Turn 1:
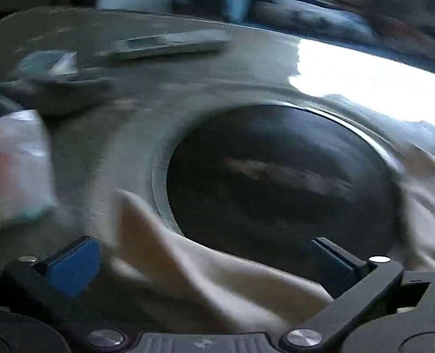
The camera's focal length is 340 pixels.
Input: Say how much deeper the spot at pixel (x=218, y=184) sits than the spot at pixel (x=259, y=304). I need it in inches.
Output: 3.4
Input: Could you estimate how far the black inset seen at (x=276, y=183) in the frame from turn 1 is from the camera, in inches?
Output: 11.3
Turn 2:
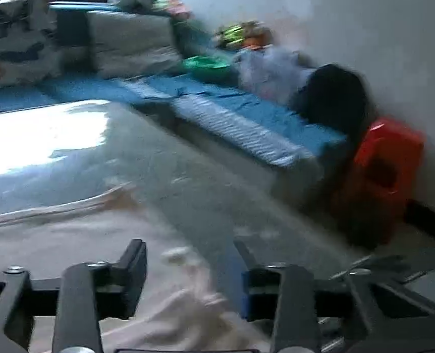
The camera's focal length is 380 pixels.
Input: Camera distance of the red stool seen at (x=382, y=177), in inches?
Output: 68.8
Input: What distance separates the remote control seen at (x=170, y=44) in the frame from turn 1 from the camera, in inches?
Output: 17.0
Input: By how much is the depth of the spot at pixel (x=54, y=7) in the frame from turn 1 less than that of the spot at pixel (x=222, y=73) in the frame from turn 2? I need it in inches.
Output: 64.4
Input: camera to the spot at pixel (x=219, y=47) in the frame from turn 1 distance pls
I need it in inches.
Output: 18.1
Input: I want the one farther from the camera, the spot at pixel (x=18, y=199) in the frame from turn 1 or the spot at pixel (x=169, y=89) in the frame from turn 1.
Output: spot at pixel (x=169, y=89) in the frame from turn 1
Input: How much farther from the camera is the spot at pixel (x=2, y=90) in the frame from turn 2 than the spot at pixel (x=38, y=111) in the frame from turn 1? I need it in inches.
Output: 47.9
